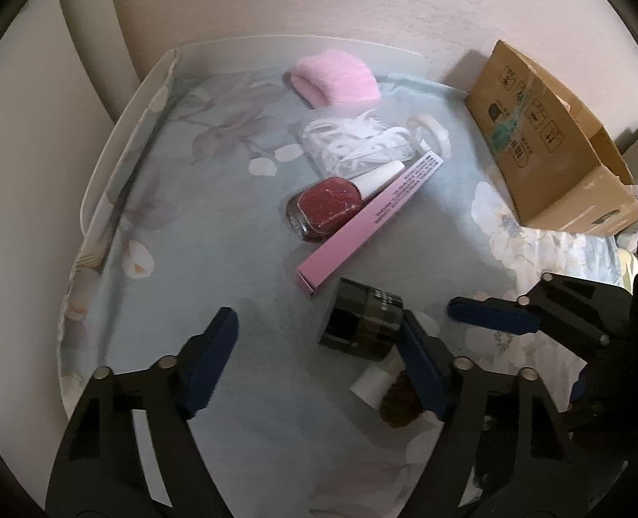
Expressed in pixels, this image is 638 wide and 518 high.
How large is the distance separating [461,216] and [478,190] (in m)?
0.039

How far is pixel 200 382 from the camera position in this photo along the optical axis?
73 millimetres

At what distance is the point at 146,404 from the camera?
54 mm

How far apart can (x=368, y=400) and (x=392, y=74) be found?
0.987 feet

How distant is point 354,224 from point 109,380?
0.446ft

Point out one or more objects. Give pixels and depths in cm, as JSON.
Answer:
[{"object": "translucent container", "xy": [330, 147], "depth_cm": 15.6}, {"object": "white-capped bottle", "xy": [376, 383], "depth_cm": 11.0}]

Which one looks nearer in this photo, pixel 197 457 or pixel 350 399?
pixel 197 457

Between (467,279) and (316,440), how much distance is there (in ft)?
0.416

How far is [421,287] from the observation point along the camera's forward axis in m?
0.128

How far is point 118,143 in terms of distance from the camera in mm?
138

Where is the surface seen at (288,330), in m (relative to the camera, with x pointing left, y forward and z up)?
(0.016, 0.125, -0.037)

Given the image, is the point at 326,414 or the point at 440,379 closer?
the point at 440,379

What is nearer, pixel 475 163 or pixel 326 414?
pixel 326 414

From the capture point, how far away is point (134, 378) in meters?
0.064

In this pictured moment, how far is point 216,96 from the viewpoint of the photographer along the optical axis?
6.62 inches

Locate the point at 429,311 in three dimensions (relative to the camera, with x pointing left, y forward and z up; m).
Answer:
(-0.060, 0.125, -0.028)

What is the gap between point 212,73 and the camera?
0.185 metres

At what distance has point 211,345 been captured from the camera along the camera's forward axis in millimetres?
85
